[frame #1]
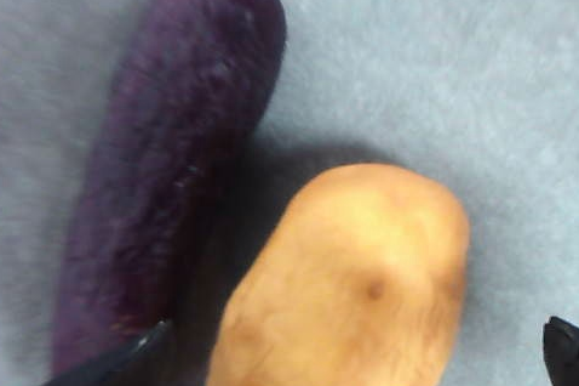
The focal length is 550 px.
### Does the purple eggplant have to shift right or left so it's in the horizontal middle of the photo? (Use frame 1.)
Right

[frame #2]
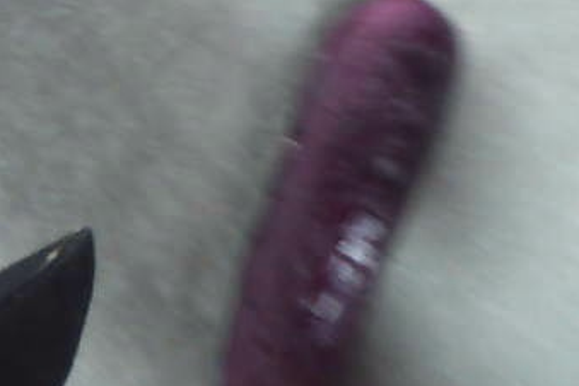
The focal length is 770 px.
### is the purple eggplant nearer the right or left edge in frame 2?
Right

